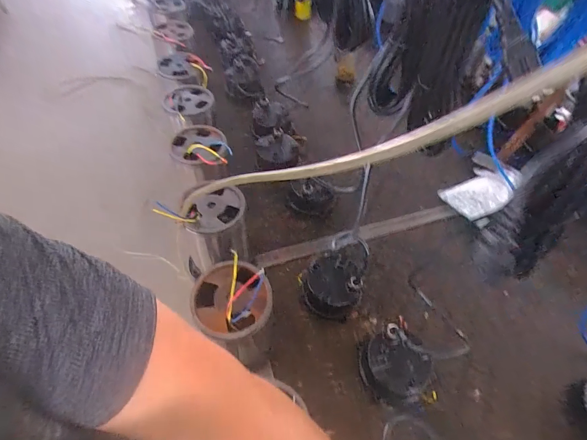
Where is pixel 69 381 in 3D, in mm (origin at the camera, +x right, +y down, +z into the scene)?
(-138, 100, 205)

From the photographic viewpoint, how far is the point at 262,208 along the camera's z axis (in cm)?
82.5

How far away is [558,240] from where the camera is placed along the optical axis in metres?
0.731

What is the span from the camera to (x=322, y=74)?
105.6 centimetres

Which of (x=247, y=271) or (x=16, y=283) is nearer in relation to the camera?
(x=16, y=283)

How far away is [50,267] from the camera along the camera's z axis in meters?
0.212

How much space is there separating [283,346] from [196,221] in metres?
0.294

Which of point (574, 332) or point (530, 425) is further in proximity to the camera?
point (574, 332)

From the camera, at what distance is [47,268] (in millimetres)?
210

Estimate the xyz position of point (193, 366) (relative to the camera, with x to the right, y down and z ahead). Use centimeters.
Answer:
(-7.8, 11.5, 25.9)

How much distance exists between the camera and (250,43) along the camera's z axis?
1047mm

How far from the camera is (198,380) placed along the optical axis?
25.8 cm

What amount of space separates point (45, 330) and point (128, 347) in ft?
0.167

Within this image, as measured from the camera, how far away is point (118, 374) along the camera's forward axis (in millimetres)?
221

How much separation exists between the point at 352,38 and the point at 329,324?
0.705m

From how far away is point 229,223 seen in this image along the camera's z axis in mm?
572

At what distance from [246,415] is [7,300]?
18.6 cm

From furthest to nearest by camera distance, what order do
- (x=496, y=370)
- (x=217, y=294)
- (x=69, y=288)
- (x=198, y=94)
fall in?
(x=198, y=94) > (x=496, y=370) > (x=217, y=294) > (x=69, y=288)

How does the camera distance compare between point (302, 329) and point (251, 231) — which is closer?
point (302, 329)

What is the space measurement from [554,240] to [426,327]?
0.359 m

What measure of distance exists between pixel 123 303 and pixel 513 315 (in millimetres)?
747

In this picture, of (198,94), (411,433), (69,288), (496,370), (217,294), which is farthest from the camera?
(198,94)

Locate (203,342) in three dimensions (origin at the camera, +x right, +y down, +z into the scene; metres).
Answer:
(-0.074, 0.101, 0.274)
